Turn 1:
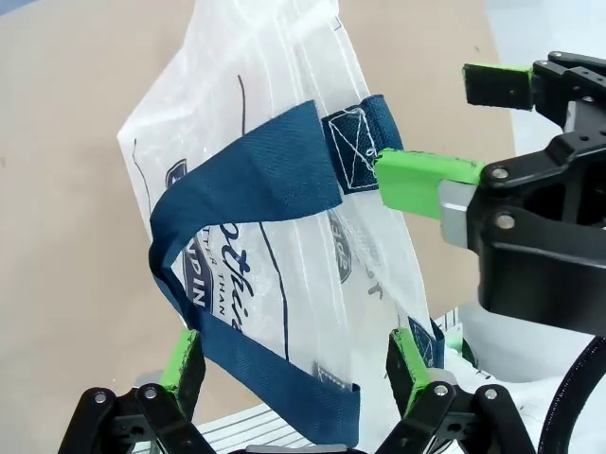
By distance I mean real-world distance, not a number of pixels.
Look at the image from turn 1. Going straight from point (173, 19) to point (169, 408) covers 414 millimetres.
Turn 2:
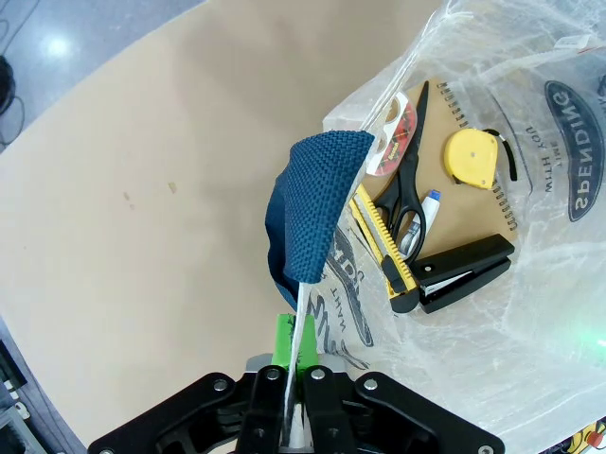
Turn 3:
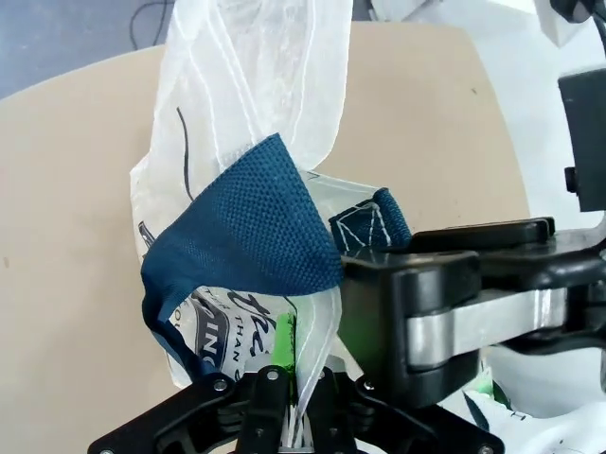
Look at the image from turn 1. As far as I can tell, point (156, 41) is 336 millimetres from the camera.
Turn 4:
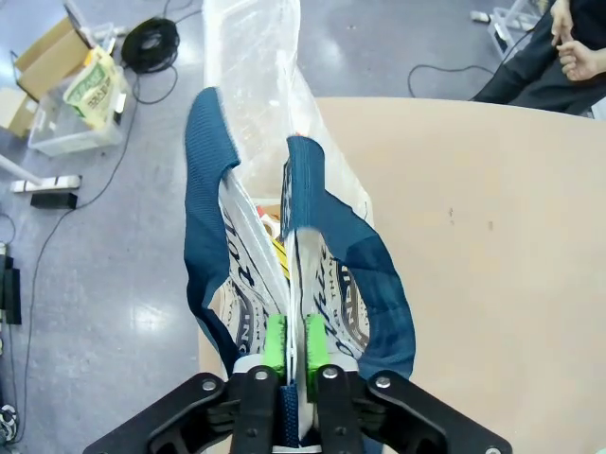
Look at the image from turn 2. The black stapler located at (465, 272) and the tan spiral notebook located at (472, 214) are 67 millimetres apart.
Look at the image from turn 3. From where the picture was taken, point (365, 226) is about 114 millimetres away.
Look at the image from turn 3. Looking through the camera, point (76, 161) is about 318 millimetres away.
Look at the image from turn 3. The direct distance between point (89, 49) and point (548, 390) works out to 2043 millimetres.
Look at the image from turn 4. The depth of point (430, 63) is 1467 millimetres.
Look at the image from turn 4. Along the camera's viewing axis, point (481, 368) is 381 millimetres out.
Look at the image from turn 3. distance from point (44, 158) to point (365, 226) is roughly 365 millimetres
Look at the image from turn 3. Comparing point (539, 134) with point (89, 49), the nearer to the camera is point (539, 134).
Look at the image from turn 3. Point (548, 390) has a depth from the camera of 756 millimetres.
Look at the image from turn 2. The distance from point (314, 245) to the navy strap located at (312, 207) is 14 millimetres.
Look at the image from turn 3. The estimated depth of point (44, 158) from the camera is 302 millimetres.
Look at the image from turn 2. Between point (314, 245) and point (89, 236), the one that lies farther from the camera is point (89, 236).
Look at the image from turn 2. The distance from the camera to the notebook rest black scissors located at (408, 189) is 301 millimetres.
